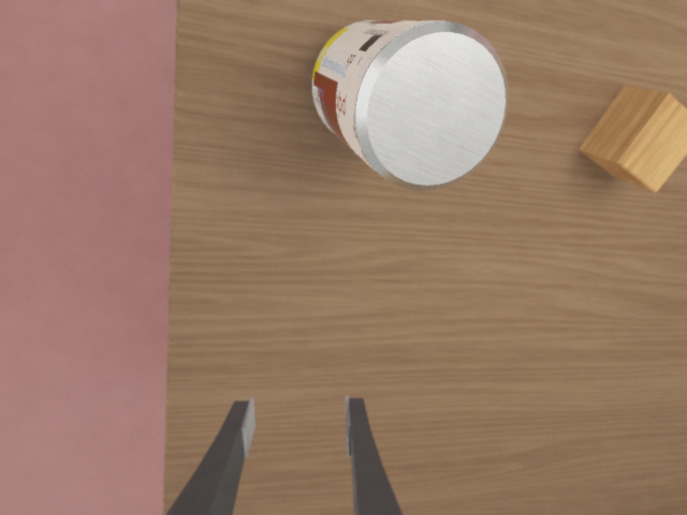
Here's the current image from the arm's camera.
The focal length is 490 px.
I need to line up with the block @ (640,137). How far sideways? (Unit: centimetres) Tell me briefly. About 22.0 cm right.
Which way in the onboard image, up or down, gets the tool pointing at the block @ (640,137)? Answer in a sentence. The gripper should go up.
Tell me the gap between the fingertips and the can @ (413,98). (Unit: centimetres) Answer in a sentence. The can @ (413,98) is 14.0 cm away.
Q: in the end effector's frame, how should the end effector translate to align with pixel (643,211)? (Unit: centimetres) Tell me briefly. Approximately 27.6 cm right and 0.8 cm up.
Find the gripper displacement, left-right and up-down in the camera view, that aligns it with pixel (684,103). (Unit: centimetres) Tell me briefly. Just 28.4 cm right and 9.6 cm up.
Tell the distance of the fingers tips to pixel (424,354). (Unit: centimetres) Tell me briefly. Approximately 29.7 cm.
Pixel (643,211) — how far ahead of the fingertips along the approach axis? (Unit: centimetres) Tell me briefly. Close to 27.7 cm.
